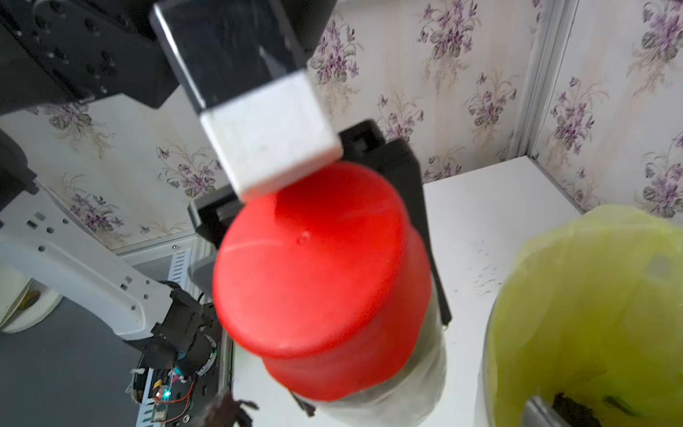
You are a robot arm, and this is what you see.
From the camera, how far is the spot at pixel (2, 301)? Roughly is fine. Approximately 68 cm.
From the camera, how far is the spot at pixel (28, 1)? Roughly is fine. Approximately 17 cm.
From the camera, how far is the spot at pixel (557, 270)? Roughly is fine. Approximately 24 cm.
